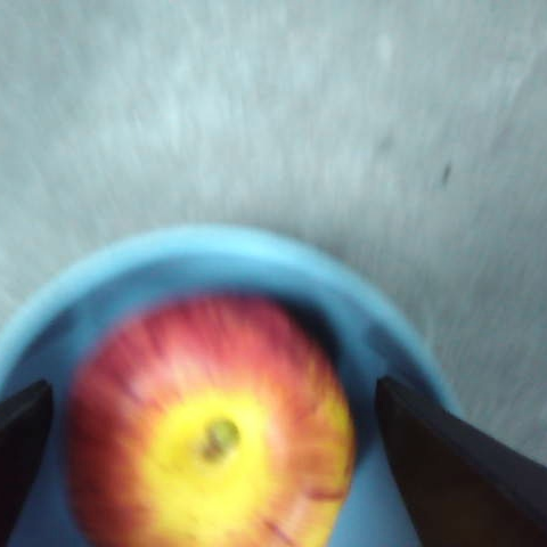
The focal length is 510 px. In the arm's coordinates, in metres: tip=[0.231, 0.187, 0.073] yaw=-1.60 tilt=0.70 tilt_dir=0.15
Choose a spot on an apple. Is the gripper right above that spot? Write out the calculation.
Apple: pixel (211, 440)
Going straight down, the gripper lands at: (218, 395)
Gap right in the image ≈ -0.001 m
Gap up in the image ≈ -0.010 m
Image right, in the arm's axes = (cos(yaw), sin(yaw)) = (cos(-1.60), sin(-1.60)) = (-0.029, -1.000)
Image up, in the arm's axes = (-sin(yaw), cos(yaw)) = (1.000, -0.029)
Move = gap right · image right + gap up · image up = -0.001 · (-0.029, -1.000) + (-0.010) · (1.000, -0.029) = (-0.010, 0.001) m
New position = tip + move = (0.231, 0.187) + (-0.010, 0.001) = (0.221, 0.188) m
Distance to move = √((-0.010)² + 0.001²) = 0.010 m
Lined up (within 0.02 m)? 0.010 < 0.02, so yes
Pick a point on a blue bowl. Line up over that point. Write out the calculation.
Blue bowl: pixel (182, 267)
Going straight down, the gripper lands at: (218, 395)
Gap right in the image ≈ -0.010 m
Gap up in the image ≈ 0.034 m
Image right, in the arm's axes = (cos(yaw), sin(yaw)) = (cos(-1.60), sin(-1.60)) = (-0.029, -1.000)
Image up, in the arm's axes = (-sin(yaw), cos(yaw)) = (1.000, -0.029)
Move = gap right · image right + gap up · image up = -0.010 · (-0.029, -1.000) + 0.034 · (1.000, -0.029) = (0.034, 0.009) m
New position = tip + move = (0.231, 0.187) + (0.034, 0.009) = (0.265, 0.196) m
Distance to move = √(0.034² + 0.009²) = 0.035 m
Lined up to begin with (within 0.02 m)? 0.035 ≥ 0.02, so no
